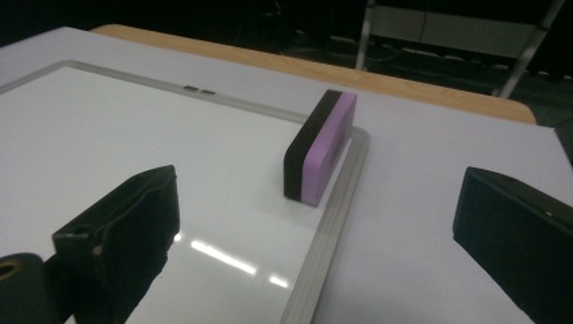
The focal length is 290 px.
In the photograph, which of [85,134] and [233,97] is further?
[233,97]

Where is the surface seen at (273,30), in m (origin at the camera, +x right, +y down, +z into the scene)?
(-0.076, -0.805, 1.794)

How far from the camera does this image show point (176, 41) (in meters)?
0.564

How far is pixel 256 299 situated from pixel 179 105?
245 millimetres

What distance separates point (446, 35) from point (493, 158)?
1.481m

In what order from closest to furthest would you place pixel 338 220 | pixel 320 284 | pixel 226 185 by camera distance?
1. pixel 320 284
2. pixel 338 220
3. pixel 226 185

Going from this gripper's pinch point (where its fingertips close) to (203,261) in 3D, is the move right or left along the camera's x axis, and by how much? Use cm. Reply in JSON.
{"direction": "left", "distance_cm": 6.6}

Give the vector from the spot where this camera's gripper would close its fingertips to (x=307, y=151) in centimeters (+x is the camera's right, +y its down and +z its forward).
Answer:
(0.6, -1.4, 9.6)

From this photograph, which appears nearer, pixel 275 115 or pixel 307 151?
pixel 307 151

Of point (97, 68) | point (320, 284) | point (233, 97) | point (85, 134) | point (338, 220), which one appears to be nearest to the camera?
point (320, 284)

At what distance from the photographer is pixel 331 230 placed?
0.221 meters

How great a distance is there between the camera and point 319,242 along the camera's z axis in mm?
214

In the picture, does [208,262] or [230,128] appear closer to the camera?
[208,262]

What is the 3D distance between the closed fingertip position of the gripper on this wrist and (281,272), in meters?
0.111

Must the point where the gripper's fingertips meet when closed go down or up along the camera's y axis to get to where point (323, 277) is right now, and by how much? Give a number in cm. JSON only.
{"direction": "down", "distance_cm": 7.1}

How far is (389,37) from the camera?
1.634 m

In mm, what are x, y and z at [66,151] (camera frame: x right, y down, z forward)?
(-213, -10, 284)

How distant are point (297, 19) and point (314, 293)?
1.966 m

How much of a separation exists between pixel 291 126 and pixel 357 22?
5.015 ft

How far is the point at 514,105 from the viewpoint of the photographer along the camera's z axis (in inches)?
16.30

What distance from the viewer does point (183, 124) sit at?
0.318 m

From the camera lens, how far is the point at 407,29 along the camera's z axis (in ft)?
5.025

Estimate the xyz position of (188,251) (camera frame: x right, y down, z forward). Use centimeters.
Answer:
(-7.0, 6.5, 21.0)

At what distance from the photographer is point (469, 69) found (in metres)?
1.830

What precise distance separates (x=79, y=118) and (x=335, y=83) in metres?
0.339

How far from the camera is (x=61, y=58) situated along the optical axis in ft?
1.502

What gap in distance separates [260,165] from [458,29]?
1.604 metres
